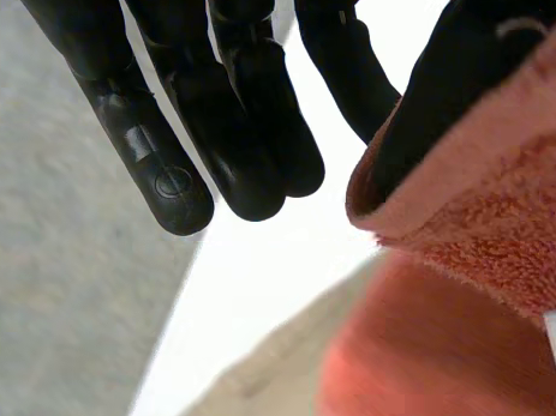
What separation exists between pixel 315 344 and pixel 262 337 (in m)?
0.104

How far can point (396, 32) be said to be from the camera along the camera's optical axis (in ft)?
1.275

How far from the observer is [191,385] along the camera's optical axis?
45.8cm

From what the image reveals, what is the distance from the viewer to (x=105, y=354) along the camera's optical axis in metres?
0.590

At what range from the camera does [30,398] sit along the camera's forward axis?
0.557 metres

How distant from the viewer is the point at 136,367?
607 millimetres

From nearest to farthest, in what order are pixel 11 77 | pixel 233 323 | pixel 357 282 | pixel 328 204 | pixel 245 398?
pixel 357 282
pixel 245 398
pixel 328 204
pixel 233 323
pixel 11 77

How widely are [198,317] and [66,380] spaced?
0.635 ft

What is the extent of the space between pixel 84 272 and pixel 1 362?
0.130 meters

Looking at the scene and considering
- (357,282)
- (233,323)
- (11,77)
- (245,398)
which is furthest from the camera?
(11,77)

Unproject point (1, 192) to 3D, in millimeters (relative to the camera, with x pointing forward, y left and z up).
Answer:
(539, 304, 17)

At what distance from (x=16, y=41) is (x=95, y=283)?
0.939 ft

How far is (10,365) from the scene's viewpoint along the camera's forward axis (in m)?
0.548

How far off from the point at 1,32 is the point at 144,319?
364 millimetres

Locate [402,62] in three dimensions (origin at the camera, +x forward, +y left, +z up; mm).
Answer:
(360, -96, 112)

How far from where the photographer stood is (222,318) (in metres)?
0.459

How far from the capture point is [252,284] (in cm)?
42.8

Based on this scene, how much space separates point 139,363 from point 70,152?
276 mm

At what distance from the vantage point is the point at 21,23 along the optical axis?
0.543 m

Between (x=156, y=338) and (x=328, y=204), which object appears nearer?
(x=328, y=204)

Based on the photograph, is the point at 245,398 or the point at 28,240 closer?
the point at 245,398

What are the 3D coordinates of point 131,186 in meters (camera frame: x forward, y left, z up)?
(0.598, 0.180, 0.026)

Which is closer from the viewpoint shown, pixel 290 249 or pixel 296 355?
pixel 296 355
